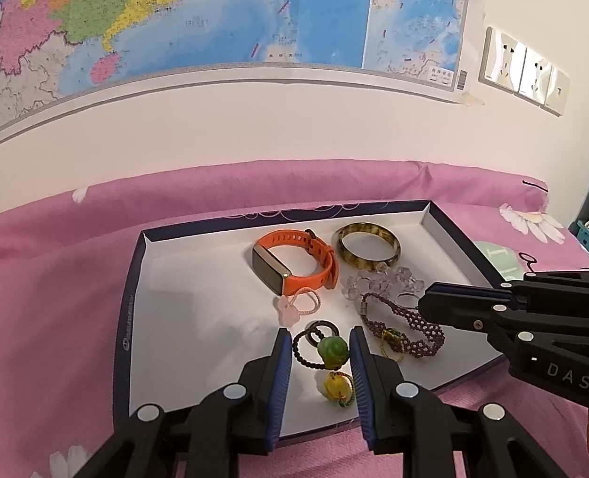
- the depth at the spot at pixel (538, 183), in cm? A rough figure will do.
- 41 cm
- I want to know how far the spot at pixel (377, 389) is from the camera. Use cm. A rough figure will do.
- 7 cm
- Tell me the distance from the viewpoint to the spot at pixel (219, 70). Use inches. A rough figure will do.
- 10 in
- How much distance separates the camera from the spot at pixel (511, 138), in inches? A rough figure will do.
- 14 in
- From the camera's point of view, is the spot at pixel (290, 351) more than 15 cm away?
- No
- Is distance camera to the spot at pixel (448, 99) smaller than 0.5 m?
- Yes
